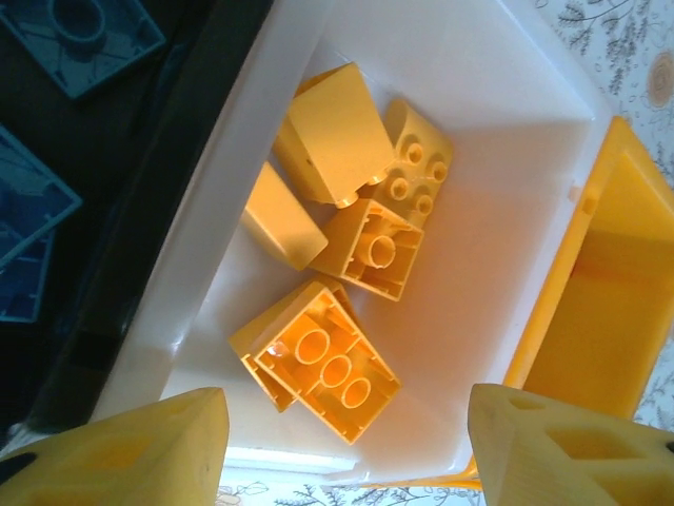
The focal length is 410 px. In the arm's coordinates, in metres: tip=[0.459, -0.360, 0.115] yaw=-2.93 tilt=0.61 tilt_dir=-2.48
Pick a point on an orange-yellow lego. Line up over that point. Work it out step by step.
Orange-yellow lego: at (308, 343)
Spot straight below the gripper: (233, 303)
Offset right in the picture ≈ 0.014 m
Offset up in the picture ≈ -0.007 m
Picture right, in the arm's axes = (cos(yaw), sin(yaw)) = (cos(-2.93), sin(-2.93)) = (-0.978, -0.210)
Picture up, in the arm's axes = (-sin(yaw), cos(yaw)) = (0.210, -0.978)
Move = offset right · picture right + offset up · picture up = 0.014 · (-0.978, -0.210) + (-0.007) · (0.210, -0.978) = (-0.015, 0.004) m
Goal = tip + move = (0.459, -0.360) + (-0.015, 0.004) = (0.444, -0.356) m
Length of the move = √((-0.015)² + 0.004²) = 0.016 m
Lined up already (within 0.02 m)? 0.016 < 0.02, so yes
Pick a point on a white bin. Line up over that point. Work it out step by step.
White bin: at (480, 65)
Spot straight below the gripper: (233, 303)
Offset right in the picture ≈ 0.075 m
Offset up in the picture ≈ 0.086 m
Picture right, in the arm's axes = (cos(yaw), sin(yaw)) = (cos(-2.93), sin(-2.93)) = (-0.978, -0.210)
Picture up, in the arm's axes = (-sin(yaw), cos(yaw)) = (0.210, -0.978)
Move = offset right · picture right + offset up · picture up = 0.075 · (-0.978, -0.210) + 0.086 · (0.210, -0.978) = (-0.055, -0.100) m
Goal = tip + move = (0.459, -0.360) + (-0.055, -0.100) = (0.404, -0.460) m
Length of the move = √((-0.055)² + (-0.100)²) = 0.114 m
Lined up already (within 0.02 m)? 0.114 ≥ 0.02, so no
